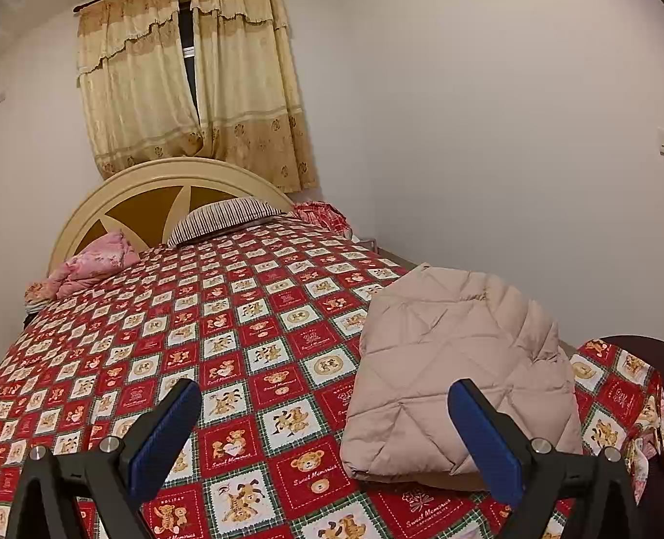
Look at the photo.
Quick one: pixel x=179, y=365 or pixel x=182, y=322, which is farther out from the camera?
pixel x=182, y=322
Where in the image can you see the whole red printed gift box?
not visible
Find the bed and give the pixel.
x=243, y=328
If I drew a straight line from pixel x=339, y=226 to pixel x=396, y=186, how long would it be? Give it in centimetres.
roughly 47.5cm
